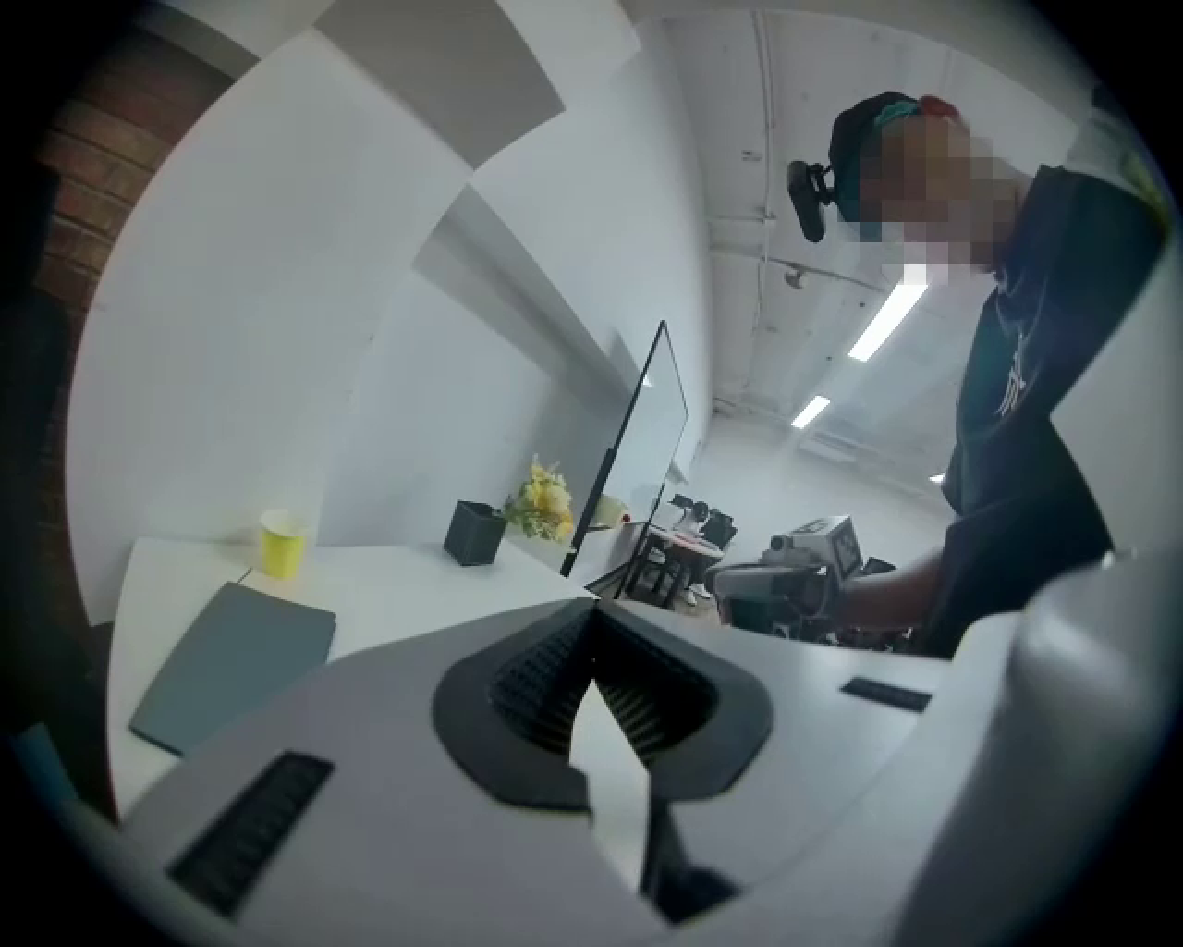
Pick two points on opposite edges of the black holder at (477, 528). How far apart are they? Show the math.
Actual size: about 11.9 cm
Edge pixels: (449, 526), (500, 543)
Size in pixels = sqrt((500 - 449)^2 + (543 - 526)^2) = 54 px
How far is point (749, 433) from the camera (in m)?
4.69
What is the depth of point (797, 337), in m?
2.62
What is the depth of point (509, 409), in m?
0.91
